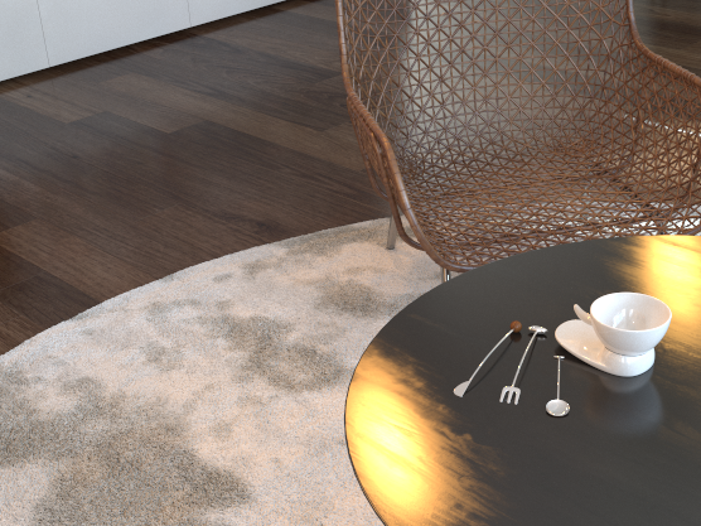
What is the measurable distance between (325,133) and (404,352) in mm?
2100

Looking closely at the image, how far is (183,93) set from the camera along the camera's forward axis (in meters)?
3.78

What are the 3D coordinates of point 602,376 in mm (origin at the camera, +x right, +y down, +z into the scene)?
(290, 131, 1281)

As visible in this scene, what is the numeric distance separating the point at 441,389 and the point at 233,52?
10.2ft

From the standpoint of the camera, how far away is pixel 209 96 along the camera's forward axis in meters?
3.75

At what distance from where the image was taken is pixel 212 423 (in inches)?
80.5

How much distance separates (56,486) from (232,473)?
11.9 inches

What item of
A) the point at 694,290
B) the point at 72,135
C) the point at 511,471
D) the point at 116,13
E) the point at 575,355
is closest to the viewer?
the point at 511,471

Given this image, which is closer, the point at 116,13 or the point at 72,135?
the point at 72,135

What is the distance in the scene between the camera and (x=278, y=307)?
2.42m

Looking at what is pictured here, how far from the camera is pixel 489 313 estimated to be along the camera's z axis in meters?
1.42

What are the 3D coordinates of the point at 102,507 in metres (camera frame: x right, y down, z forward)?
(-0.41, 0.41, 1.85)

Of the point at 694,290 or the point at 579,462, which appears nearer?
the point at 579,462

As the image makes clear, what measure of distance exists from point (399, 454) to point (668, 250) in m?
0.59

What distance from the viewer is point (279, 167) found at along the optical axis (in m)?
3.16

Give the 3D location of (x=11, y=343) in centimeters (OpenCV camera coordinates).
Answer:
(-71, 17, 235)

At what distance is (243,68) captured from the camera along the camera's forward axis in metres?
4.01

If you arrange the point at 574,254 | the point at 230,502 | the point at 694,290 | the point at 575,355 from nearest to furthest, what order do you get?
1. the point at 575,355
2. the point at 694,290
3. the point at 574,254
4. the point at 230,502

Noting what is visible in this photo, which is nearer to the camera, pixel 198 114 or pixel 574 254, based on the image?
pixel 574 254

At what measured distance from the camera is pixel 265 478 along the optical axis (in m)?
1.89

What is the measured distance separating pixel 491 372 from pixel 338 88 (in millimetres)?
2558

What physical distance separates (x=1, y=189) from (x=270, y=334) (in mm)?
1179

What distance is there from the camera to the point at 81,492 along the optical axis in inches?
74.2
